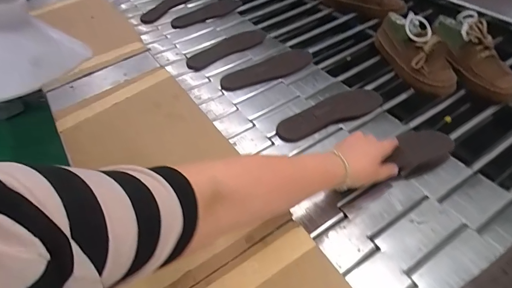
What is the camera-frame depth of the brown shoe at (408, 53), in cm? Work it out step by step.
Edges: (386, 15), (450, 94)
Physical size parallel to the image plane ≈ 22.0 cm
Size in the image = √((450 − 386)² + (94 − 15)²) = 102 px
Focal length ≈ 320 px
Depth = focal length × physical size ÷ size in the image = 320 × 22.0 ÷ 102 = 69.0 cm
